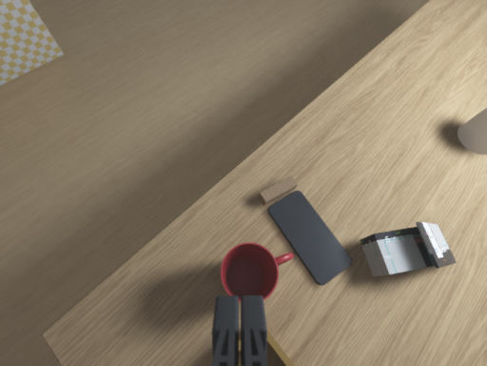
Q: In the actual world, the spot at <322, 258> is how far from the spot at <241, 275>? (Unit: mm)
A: 144 millimeters
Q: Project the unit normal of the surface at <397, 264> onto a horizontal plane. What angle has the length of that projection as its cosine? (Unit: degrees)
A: 90°
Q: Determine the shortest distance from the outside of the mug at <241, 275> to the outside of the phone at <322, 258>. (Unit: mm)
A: 37 millimeters
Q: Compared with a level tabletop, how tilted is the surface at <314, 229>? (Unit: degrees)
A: 0°
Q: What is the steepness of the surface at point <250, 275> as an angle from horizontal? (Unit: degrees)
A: 0°
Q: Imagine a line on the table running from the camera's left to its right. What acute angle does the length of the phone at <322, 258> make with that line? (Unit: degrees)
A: 58°
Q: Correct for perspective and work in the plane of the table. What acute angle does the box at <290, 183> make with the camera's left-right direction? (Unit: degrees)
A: 31°
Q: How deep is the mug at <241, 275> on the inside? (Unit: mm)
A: 89 millimeters
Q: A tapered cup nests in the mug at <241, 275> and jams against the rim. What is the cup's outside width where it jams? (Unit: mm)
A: 74 millimeters
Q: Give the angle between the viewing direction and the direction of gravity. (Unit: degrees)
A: 25°
